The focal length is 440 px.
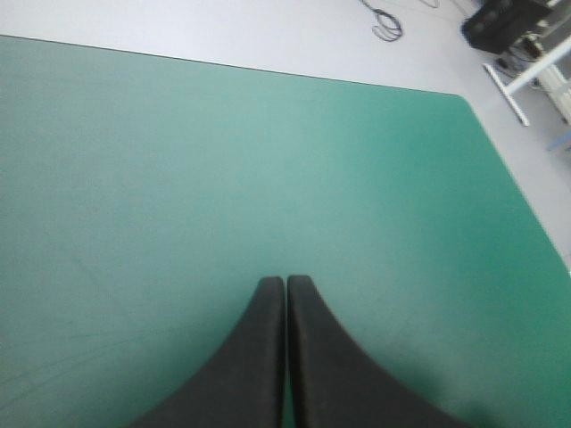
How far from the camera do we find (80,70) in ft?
1.414

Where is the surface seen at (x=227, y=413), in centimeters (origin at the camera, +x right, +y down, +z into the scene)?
(-0.7, 3.0, 6.1)

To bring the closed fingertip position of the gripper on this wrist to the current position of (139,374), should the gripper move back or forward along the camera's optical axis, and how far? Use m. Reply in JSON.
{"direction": "forward", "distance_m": 0.201}

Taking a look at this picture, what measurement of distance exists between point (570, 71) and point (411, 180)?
3768mm

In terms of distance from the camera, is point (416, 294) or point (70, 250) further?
point (416, 294)

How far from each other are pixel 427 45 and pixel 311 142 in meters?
2.410

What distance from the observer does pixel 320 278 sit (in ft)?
1.465

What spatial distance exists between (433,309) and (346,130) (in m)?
0.252

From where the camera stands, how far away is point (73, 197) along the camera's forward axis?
36.3cm

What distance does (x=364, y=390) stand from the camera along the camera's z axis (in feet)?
0.220

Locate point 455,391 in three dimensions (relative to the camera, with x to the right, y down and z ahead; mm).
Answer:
(179, 207, 461)

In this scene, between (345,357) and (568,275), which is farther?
(568,275)

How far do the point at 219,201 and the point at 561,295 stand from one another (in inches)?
21.77

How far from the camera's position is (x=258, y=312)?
0.096 meters

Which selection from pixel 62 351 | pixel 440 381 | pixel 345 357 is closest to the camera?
pixel 345 357

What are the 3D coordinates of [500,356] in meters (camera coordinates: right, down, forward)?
(0.257, 0.193, 0.525)

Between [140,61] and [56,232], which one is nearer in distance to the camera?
[56,232]

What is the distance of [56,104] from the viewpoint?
15.70 inches

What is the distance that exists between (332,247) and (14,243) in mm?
293

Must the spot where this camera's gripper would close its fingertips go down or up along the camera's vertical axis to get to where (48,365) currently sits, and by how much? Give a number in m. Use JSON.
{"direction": "down", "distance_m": 0.083}

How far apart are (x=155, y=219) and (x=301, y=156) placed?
0.667 feet

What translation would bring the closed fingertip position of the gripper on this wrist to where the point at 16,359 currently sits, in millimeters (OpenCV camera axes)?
(-174, 77, 169)

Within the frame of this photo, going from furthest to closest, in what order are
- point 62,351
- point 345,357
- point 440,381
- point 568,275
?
point 568,275 → point 440,381 → point 62,351 → point 345,357

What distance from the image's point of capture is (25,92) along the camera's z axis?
389 mm

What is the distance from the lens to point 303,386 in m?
0.073

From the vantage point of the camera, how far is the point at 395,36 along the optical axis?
8.194 feet

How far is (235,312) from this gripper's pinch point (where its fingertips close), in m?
0.275
